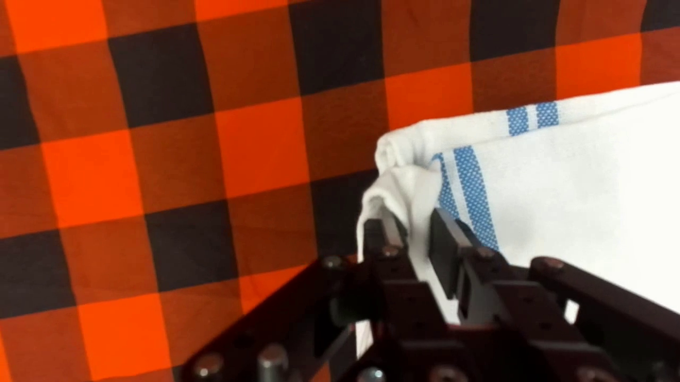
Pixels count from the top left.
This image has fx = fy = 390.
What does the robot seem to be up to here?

It seems to be gripping or handling a piece of cloth, perhaps to fold or move it.

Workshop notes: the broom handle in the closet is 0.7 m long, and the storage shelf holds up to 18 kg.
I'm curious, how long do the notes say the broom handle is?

The notes say the broom handle is 0.7 m long.

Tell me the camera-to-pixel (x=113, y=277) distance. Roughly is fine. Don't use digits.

nineteen centimetres

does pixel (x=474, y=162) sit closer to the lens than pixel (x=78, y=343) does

yes

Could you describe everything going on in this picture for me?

A dark mechanical gripper reaches in from the bottom of the view and is at the bunched corner of a white cloth with blue stripes. The cloth lies on a surface covered in an orange and black checked pattern.

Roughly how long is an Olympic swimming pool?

50 metres

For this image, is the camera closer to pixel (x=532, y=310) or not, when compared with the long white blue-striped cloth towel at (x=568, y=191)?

yes

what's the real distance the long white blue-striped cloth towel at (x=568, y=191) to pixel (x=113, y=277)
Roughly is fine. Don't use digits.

twenty-two centimetres

